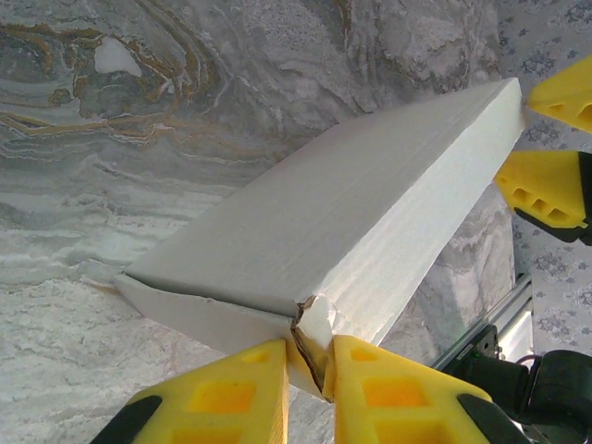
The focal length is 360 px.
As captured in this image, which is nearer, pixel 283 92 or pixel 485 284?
pixel 283 92

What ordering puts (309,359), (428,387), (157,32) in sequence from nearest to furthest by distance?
(428,387) < (309,359) < (157,32)

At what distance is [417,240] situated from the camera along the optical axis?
123 millimetres

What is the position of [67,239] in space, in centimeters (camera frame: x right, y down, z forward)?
(-10.5, 0.7, 16.2)

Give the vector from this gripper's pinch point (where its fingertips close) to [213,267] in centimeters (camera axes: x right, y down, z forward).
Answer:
(-3.2, -1.9, 3.3)

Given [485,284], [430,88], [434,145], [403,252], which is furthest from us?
[485,284]

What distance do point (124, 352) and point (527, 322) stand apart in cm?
69.2

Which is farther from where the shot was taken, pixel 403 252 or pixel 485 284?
pixel 485 284

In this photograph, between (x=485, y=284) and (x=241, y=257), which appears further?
(x=485, y=284)

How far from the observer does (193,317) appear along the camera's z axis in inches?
5.00

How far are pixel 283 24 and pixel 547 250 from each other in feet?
2.049

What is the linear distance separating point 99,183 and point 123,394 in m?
0.104

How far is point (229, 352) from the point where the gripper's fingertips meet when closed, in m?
0.043

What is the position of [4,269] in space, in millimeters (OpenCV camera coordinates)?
(-121, 19, 147)

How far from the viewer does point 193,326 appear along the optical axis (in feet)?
0.440

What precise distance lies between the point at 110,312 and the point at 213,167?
0.094 m

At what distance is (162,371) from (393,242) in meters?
0.148

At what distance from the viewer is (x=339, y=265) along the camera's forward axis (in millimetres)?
95

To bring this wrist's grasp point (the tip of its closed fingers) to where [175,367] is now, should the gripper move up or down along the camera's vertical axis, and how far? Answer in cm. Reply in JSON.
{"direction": "down", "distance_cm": 4.4}

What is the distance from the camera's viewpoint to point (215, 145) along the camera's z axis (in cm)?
21.4

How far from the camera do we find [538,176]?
225mm

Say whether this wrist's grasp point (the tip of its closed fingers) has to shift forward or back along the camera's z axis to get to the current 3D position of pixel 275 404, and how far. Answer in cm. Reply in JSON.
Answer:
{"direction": "back", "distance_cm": 3.1}

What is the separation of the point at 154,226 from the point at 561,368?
1.361 ft

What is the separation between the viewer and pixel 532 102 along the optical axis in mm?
192

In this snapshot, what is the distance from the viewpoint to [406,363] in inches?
2.91

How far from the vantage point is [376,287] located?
0.105m

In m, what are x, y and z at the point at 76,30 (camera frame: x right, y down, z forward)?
(-0.103, -0.088, 0.165)
